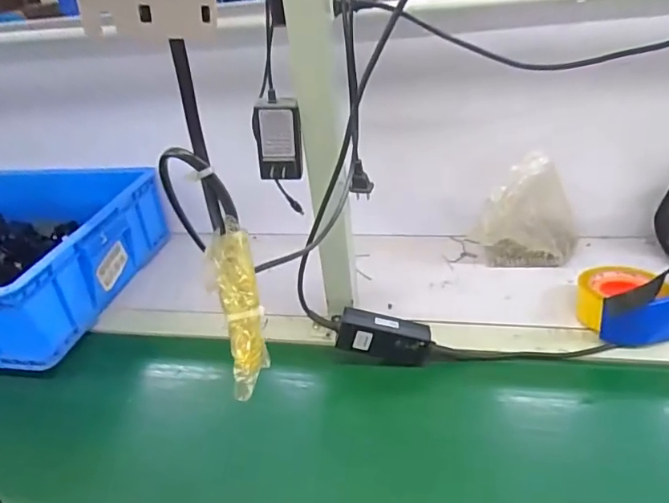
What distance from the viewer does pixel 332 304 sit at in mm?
681

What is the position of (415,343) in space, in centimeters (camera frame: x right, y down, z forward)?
(10.2, 11.6, 64.1)

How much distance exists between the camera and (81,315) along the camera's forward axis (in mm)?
766

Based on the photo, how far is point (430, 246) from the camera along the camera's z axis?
0.904m

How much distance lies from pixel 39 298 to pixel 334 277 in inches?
15.89

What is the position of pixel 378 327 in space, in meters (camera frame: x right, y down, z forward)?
(0.055, 0.095, 0.636)

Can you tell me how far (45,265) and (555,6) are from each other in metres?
0.771

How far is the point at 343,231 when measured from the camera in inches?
24.35

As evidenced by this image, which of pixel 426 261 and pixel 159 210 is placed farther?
pixel 159 210

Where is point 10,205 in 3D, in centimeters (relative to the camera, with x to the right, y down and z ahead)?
(-86.8, -12.4, 136.2)

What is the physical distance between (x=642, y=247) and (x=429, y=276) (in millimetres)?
352

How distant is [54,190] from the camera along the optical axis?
1.473 meters

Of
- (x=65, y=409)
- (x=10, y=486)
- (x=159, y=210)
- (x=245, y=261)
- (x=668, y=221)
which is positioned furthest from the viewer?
(x=159, y=210)

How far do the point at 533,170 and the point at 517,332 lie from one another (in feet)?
0.775

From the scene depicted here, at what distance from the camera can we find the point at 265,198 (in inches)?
42.45

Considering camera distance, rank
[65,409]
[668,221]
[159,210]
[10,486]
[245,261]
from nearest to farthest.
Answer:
[245,261] → [10,486] → [65,409] → [668,221] → [159,210]

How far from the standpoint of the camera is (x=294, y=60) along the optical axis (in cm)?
52.5

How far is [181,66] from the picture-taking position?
192mm

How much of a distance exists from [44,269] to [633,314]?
767 millimetres

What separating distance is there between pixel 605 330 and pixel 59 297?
0.733m

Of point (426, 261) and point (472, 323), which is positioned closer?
point (472, 323)

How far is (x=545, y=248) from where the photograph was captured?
2.588 feet

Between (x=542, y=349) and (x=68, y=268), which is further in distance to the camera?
(x=68, y=268)
